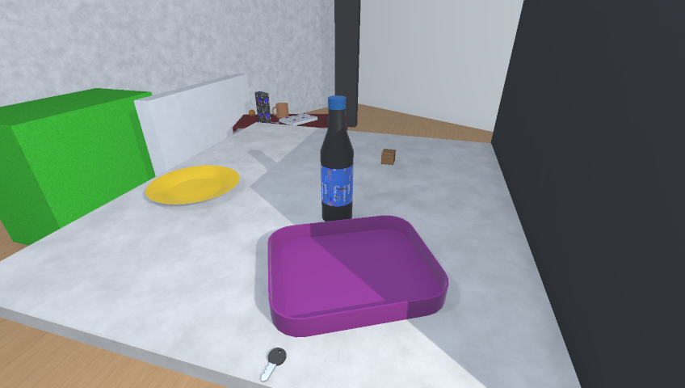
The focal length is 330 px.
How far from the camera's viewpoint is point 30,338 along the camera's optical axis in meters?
1.210

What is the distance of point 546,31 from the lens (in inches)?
24.91

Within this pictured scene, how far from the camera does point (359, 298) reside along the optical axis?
1.488ft

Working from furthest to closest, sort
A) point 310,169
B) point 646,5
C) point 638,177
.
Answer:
1. point 310,169
2. point 646,5
3. point 638,177

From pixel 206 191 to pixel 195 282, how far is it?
0.291 m

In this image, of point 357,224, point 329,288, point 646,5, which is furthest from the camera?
point 357,224

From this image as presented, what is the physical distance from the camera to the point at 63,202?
154.4 centimetres

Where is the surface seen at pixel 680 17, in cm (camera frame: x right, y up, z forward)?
(28.7, 15.0, 27.7)

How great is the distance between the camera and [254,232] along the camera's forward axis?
0.597 metres

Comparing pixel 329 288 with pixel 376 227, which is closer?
pixel 329 288

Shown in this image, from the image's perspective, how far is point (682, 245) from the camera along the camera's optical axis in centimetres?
24.3

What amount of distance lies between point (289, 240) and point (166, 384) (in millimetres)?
872

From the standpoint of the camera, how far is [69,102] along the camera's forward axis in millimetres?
1687

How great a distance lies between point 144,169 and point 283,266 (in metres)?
1.844

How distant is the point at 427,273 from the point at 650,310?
264 mm

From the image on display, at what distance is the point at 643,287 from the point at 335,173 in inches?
16.30

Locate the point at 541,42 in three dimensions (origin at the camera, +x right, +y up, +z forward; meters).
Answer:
(0.400, 0.304, 0.655)

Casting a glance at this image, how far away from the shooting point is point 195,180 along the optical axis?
0.776 metres

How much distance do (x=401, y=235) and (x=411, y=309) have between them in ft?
0.601

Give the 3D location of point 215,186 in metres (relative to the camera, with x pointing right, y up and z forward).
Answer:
(-0.293, 0.018, 0.751)

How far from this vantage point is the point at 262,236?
1.924 ft

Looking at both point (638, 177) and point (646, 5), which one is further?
point (646, 5)
